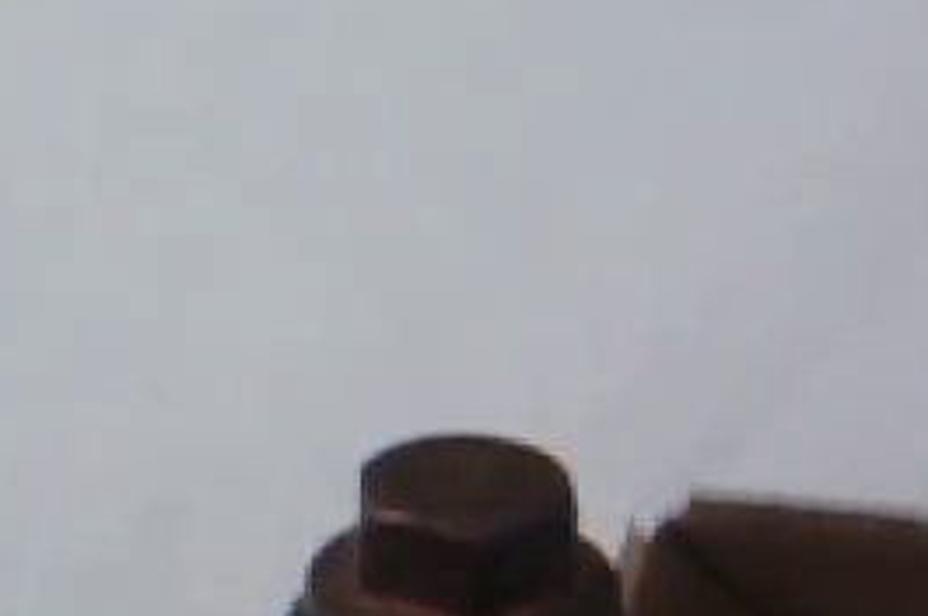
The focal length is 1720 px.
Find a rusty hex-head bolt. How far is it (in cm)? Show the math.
Pixel: (460, 512)
Edge pixels: (358, 530), (576, 530)
Apparent size = 576 − 358 = 218 px
Actual size ≈ 1.3 cm
Depth = focal length × actual size ÷ apparent size = 1720 × 1.3 ÷ 218 = 10.3 cm
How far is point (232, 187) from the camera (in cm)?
46.0
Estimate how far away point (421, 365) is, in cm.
39.2
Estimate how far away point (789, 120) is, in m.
0.371
